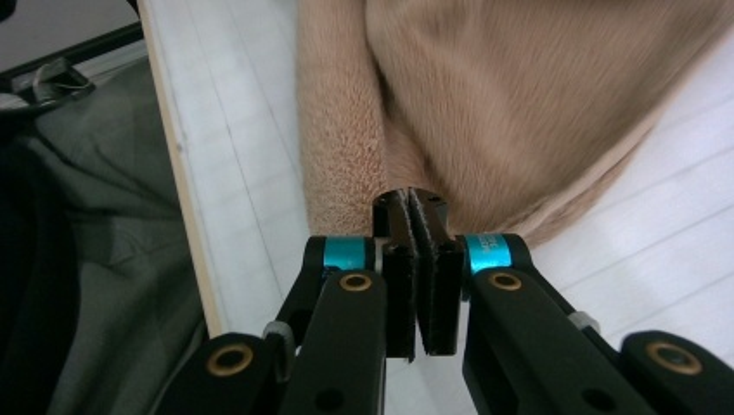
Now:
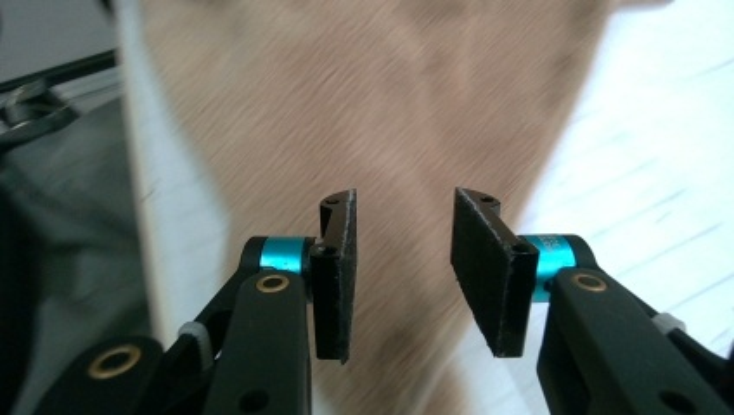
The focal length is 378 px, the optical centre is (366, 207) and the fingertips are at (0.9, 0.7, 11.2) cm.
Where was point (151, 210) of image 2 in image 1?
[185, 161]
